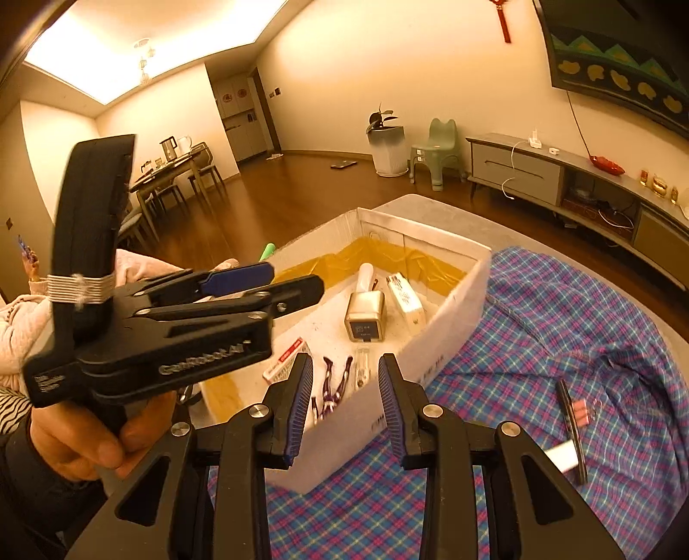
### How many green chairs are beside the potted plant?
Just one

### What's the range from the camera to the white carton located at <405, 297>? Tell me briefly.
About 31.9 cm from the camera.

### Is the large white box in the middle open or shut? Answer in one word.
Open

### Please tell me the depth of the red-and-white box located at <287, 356> as seen from the camera. Tell me briefly.
30.8 cm.

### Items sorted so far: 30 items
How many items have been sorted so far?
So far, 30 items have been sorted.

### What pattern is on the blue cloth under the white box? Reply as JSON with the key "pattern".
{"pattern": "plaid"}

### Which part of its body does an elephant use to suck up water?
Its trunk

